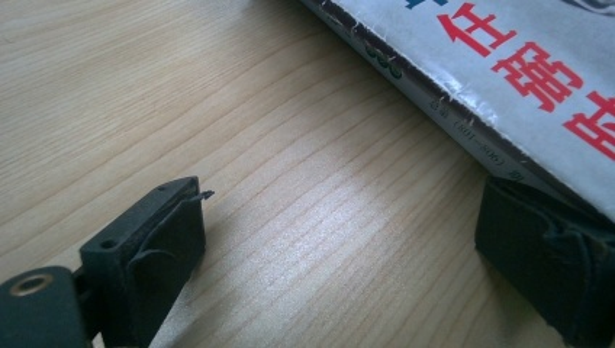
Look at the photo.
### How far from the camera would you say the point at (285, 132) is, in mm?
118 mm

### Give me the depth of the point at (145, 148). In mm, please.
115 mm

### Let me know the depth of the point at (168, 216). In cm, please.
7.0 cm

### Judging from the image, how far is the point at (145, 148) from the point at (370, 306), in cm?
9.5 cm

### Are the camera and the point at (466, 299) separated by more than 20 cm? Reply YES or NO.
NO

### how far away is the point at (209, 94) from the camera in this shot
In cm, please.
12.7 cm

